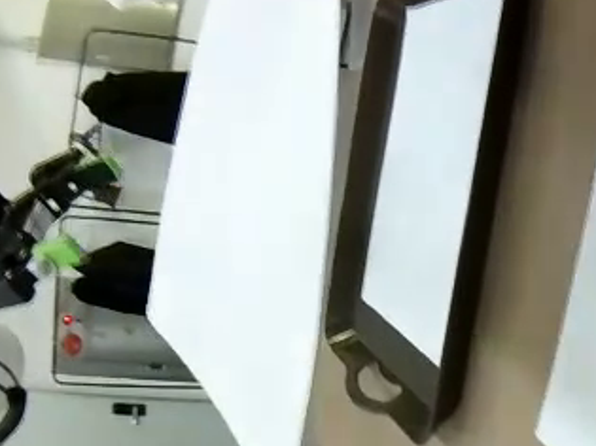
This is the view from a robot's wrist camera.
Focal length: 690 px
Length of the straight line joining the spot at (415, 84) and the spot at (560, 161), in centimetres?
Around 24.3 cm
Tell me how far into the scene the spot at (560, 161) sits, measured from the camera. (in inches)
Around 13.8 in
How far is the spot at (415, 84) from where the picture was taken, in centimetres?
Around 57.4 cm
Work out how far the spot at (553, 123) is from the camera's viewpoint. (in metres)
Around 0.360 m
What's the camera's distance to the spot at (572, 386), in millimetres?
Around 317 mm
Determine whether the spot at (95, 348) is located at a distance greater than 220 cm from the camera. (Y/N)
Y
